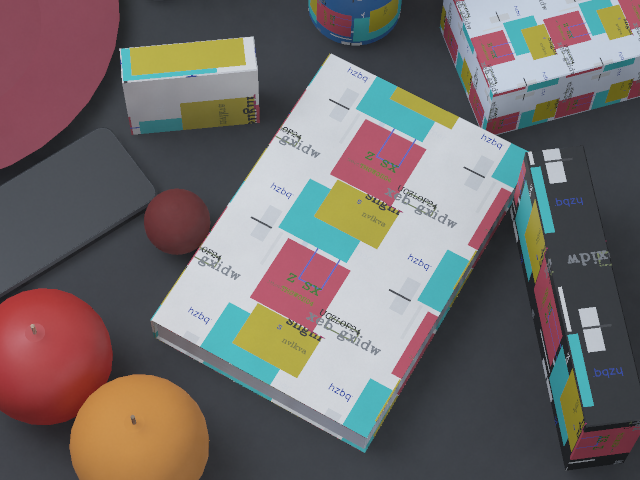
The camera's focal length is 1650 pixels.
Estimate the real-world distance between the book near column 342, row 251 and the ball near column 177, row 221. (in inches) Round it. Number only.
4
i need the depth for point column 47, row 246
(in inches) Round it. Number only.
42
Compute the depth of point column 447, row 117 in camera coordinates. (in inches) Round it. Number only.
43
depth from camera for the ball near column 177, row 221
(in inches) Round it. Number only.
41
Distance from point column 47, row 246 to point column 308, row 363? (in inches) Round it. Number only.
8
